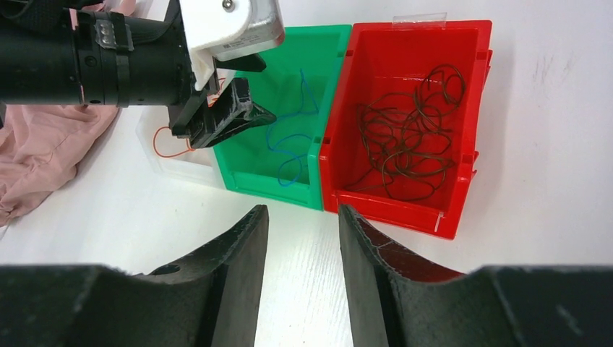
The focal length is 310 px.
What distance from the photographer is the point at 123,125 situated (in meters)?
0.508

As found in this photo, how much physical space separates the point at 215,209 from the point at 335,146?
0.194 m

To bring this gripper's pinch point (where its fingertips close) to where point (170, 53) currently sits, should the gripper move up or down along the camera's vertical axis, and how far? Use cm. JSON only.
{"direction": "up", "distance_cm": 9.5}

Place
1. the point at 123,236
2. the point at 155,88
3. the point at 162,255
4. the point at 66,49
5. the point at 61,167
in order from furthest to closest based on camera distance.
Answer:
1. the point at 61,167
2. the point at 123,236
3. the point at 162,255
4. the point at 155,88
5. the point at 66,49

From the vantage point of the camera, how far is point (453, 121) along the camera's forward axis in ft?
0.998

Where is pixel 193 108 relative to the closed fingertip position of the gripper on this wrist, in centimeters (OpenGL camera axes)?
(-7.5, 6.2, -6.5)

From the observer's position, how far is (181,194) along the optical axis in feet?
1.387

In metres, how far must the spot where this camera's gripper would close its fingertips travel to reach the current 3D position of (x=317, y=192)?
0.151

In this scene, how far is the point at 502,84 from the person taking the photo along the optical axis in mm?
311

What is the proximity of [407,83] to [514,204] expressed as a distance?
15.9cm

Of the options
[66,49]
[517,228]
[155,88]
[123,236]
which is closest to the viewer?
[66,49]

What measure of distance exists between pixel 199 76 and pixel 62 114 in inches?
18.26

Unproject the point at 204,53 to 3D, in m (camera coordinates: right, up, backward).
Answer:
(-0.056, 0.069, -0.176)

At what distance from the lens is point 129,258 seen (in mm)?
424

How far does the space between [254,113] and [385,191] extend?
0.152 meters

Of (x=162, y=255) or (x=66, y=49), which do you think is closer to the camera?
(x=66, y=49)

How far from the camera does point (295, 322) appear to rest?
0.319m

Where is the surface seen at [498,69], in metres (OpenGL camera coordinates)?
(0.198, 0.108, -0.317)

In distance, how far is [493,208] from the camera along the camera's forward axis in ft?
0.931

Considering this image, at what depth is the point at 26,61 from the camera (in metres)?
0.161

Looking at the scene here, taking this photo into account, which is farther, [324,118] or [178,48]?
[324,118]

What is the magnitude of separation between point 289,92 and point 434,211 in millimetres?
233

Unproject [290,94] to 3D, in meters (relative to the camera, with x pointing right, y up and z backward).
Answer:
(-0.019, 0.103, -0.399)

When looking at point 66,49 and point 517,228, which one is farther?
point 517,228

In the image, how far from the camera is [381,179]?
12.69 inches

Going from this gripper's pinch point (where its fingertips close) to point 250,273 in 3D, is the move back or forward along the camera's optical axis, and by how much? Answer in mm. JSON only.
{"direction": "back", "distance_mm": 50}

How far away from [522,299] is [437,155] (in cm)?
29.7
